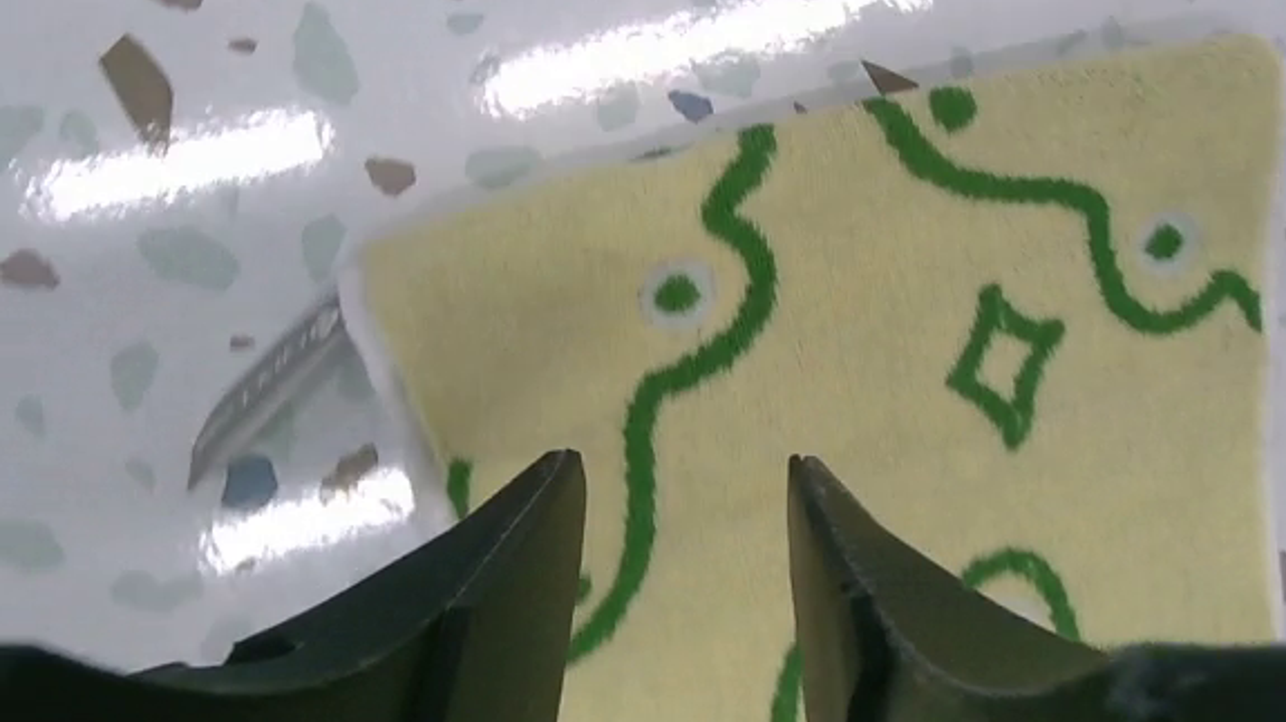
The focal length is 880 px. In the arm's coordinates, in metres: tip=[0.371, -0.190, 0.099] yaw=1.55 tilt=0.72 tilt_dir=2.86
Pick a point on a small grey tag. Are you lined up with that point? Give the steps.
Small grey tag: pixel (251, 403)
Where the gripper would land, going straight down: (626, 378)
Gap right in the picture ≈ -0.089 m
Gap up in the picture ≈ -0.003 m
Picture right, in the arm's axes = (cos(yaw), sin(yaw)) = (cos(1.55), sin(1.55)) = (0.021, 1.000)
Picture up, in the arm's axes = (-sin(yaw), cos(yaw)) = (-1.000, 0.021)
Move = gap right · picture right + gap up · picture up = -0.089 · (0.021, 1.000) + (-0.003) · (-1.000, 0.021) = (0.001, -0.089) m
New position = tip + move = (0.371, -0.190) + (0.001, -0.089) = (0.372, -0.279) m
Distance to move = √(0.001² + (-0.089)²) = 0.089 m
Lined up (within 0.02 m)? 0.089 ≥ 0.02, so no
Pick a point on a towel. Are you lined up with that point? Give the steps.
Towel: pixel (976, 296)
Where the gripper would land, going straight down: (626, 378)
Gap right in the picture ≈ 0.097 m
Gap up in the picture ≈ 0.019 m
Picture right, in the arm's axes = (cos(yaw), sin(yaw)) = (cos(1.55), sin(1.55)) = (0.021, 1.000)
Picture up, in the arm's axes = (-sin(yaw), cos(yaw)) = (-1.000, 0.021)
Move = gap right · picture right + gap up · picture up = 0.097 · (0.021, 1.000) + 0.019 · (-1.000, 0.021) = (-0.017, 0.097) m
New position = tip + move = (0.371, -0.190) + (-0.017, 0.097) = (0.354, -0.093) m
Distance to move = √((-0.017)² + 0.097²) = 0.098 m
Lined up (within 0.02 m)? 0.098 ≥ 0.02, so no
